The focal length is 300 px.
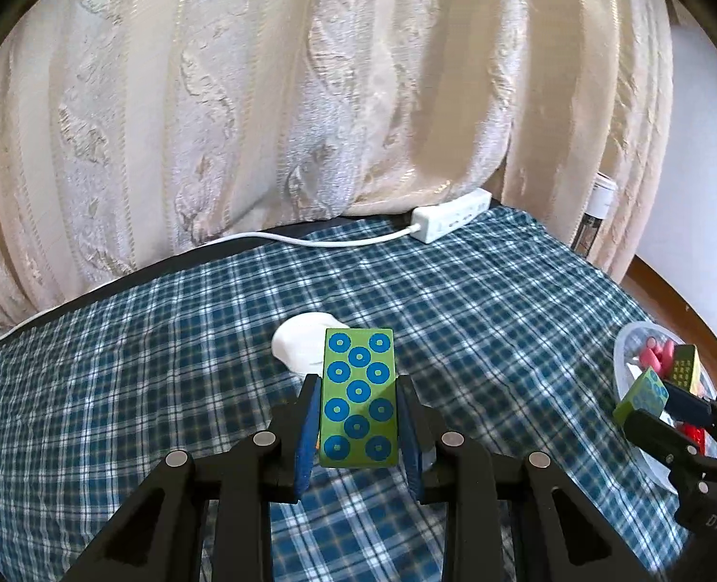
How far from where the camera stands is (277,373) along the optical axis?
0.772 ft

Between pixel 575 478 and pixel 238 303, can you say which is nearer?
pixel 575 478

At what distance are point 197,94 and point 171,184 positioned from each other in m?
0.12

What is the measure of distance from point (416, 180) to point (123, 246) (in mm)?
436

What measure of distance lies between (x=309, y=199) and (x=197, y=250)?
0.583 feet

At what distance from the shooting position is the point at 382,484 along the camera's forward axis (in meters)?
0.17

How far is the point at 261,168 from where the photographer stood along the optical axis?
12.58 inches

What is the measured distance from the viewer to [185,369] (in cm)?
23.1

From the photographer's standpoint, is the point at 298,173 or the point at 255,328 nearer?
the point at 255,328

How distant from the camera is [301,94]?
0.819ft

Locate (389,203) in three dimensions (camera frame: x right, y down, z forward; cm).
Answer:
(4.4, -12.4, 40.6)

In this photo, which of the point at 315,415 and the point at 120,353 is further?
the point at 120,353

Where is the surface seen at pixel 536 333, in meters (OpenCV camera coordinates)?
(0.185, 0.042, 0.265)

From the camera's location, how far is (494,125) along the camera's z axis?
0.31 meters

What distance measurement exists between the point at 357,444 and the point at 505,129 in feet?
1.34

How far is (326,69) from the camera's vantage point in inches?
9.12

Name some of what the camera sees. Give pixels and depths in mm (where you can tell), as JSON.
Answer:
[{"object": "plaid-covered table", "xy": [475, 288], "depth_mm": 321}, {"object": "white cup", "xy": [303, 348], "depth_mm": 233}, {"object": "clear bowl", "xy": [626, 360]}, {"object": "white power strip", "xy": [452, 216], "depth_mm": 405}, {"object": "green block", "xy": [359, 398], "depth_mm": 109}]

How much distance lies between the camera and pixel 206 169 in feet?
1.02
